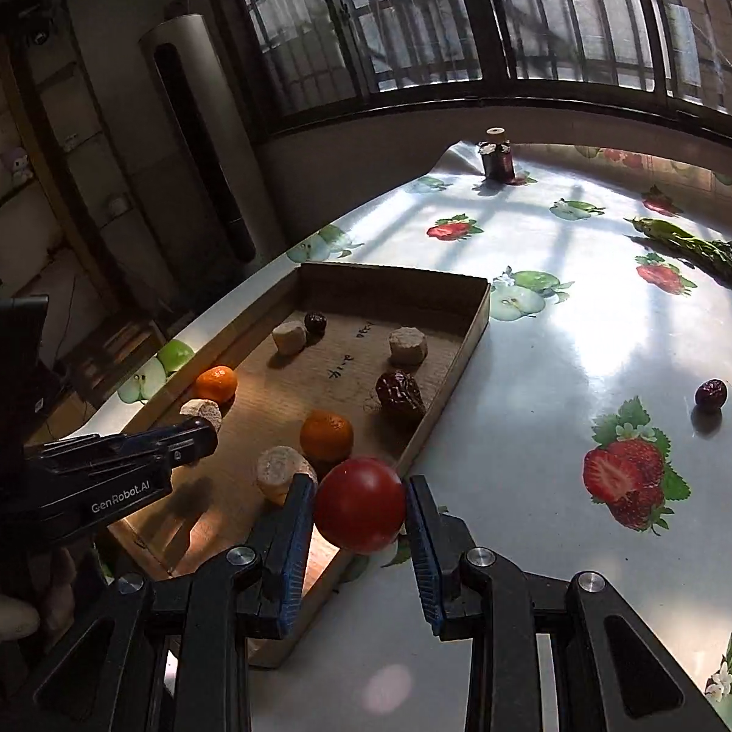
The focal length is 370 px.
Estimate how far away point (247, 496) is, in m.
0.23
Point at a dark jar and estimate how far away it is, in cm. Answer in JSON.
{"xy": [495, 150], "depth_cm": 52.0}
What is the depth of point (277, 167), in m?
1.74
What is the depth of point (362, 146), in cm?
138.3
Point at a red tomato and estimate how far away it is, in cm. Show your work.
Position in the image: (359, 503)
Edges: (359, 456), (359, 554)
Size in the image = 554 - 456 = 98 px
Real size: about 3.0 cm
Distance from the camera = focal length * real size / size in the image = 370 * 3.0 / 98 = 11.3 cm
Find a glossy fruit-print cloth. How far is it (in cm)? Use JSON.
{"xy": [574, 345], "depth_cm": 24.8}
